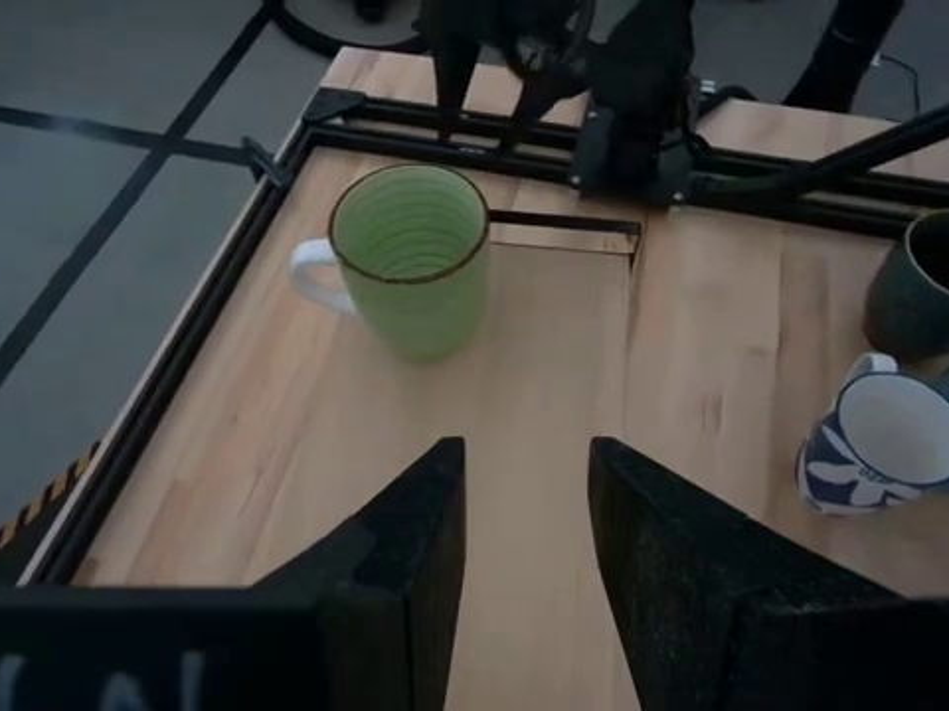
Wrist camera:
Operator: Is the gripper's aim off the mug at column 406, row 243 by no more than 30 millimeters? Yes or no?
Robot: No.
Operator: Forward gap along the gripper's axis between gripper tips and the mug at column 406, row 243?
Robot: About 29.9 centimeters.
